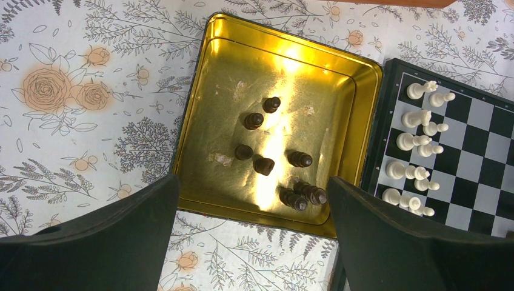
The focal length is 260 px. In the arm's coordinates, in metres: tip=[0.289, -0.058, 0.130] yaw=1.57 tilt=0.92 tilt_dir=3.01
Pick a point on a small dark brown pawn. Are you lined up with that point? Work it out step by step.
Small dark brown pawn: at (254, 120)
Where the gripper would land, going straight down: (235, 170)
Gap right in the picture ≈ 0.015 m
Gap up in the picture ≈ 0.047 m
Picture right, in the arm's axes = (cos(yaw), sin(yaw)) = (cos(1.57), sin(1.57)) = (0.001, 1.000)
Picture up, in the arm's axes = (-sin(yaw), cos(yaw)) = (-1.000, 0.001)
Move = gap right × picture right + gap up × picture up = 0.015 × (0.001, 1.000) + 0.047 × (-1.000, 0.001) = (-0.047, 0.015) m
Target = tip + move = (0.289, -0.058) + (-0.047, 0.015) = (0.242, -0.043) m
Distance to move = √((-0.047)² + 0.015²) = 0.049 m
Lined up (within 0.02 m)? 0.049 ≥ 0.02, so no
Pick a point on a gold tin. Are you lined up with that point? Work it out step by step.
Gold tin: at (261, 63)
Where the gripper would land, going straight down: (235, 170)
Gap right in the picture ≈ 0.026 m
Gap up in the picture ≈ 0.111 m
Picture right, in the arm's axes = (cos(yaw), sin(yaw)) = (cos(1.57), sin(1.57)) = (0.001, 1.000)
Picture up, in the arm's axes = (-sin(yaw), cos(yaw)) = (-1.000, 0.001)
Move = gap right × picture right + gap up × picture up = 0.026 × (0.001, 1.000) + 0.111 × (-1.000, 0.001) = (-0.111, 0.026) m
Target = tip + move = (0.289, -0.058) + (-0.111, 0.026) = (0.178, -0.032) m
Distance to move = √((-0.111)² + 0.026²) = 0.114 m
Lined up (within 0.02 m)? 0.114 ≥ 0.02, so no
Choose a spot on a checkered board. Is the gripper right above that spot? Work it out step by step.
Checkered board: at (471, 170)
Where the gripper would land, going straight down: (235, 170)
Gap right in the picture ≈ 0.275 m
Gap up in the picture ≈ 0.000 m
Picture right, in the arm's axes = (cos(yaw), sin(yaw)) = (cos(1.57), sin(1.57)) = (0.001, 1.000)
Picture up, in the arm's axes = (-sin(yaw), cos(yaw)) = (-1.000, 0.001)
Move = gap right × picture right + gap up × picture up = 0.275 × (0.001, 1.000) + 0.000 × (-1.000, 0.001) = (0.000, 0.275) m
Target = tip + move = (0.289, -0.058) + (0.000, 0.275) = (0.289, 0.217) m
Distance to move = √(0.000² + 0.275²) = 0.275 m
Lined up (within 0.02 m)? 0.275 ≥ 0.02, so no
